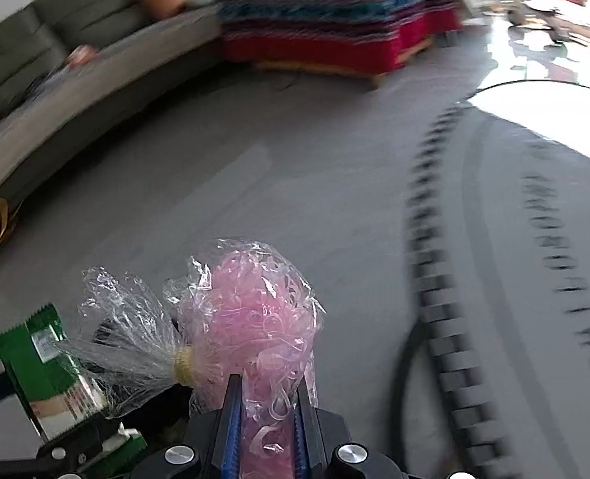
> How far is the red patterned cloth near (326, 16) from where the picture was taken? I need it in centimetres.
~123.8 cm
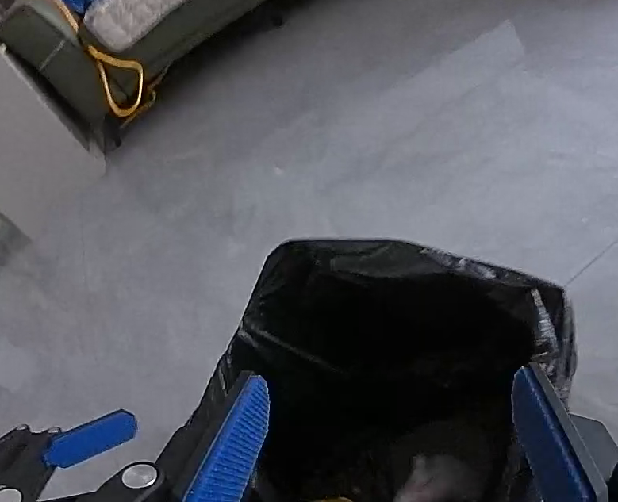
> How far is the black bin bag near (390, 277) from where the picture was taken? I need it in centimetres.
~44.6 cm
